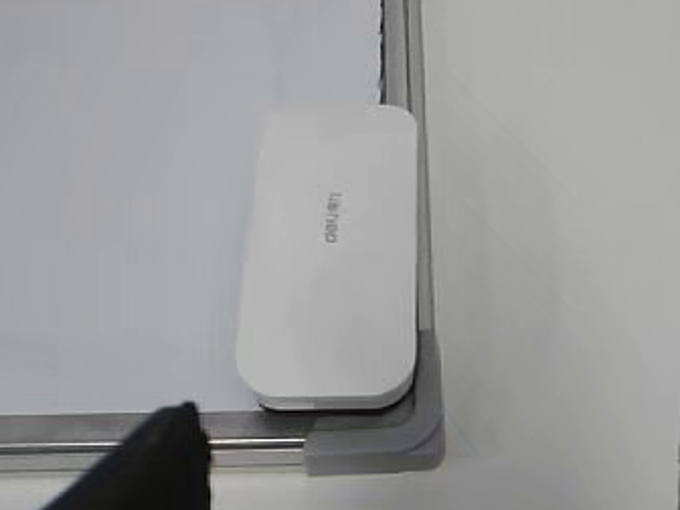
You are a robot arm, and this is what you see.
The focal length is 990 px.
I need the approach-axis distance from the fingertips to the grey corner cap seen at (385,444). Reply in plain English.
About 170 mm along the axis.

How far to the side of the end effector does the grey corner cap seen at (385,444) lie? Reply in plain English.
Estimate: 16 mm to the left.

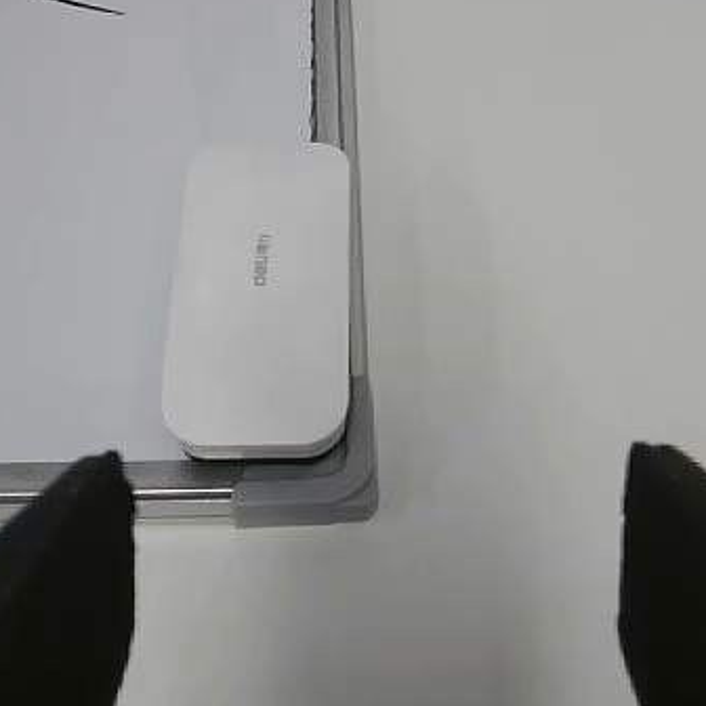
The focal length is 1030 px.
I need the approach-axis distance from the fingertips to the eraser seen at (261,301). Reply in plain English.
About 217 mm along the axis.

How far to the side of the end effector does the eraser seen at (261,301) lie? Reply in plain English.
Estimate: 34 mm to the left.

